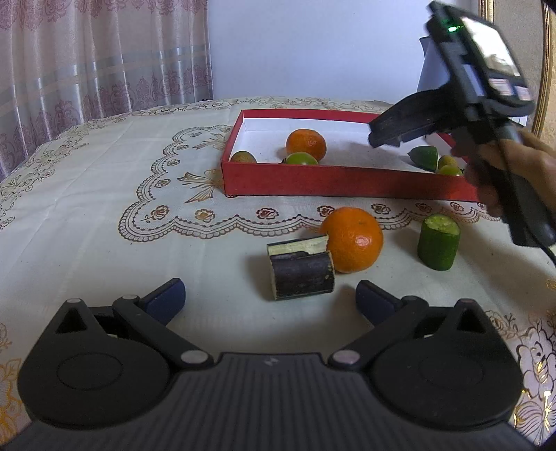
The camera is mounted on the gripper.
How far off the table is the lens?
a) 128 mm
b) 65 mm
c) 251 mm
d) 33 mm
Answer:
a
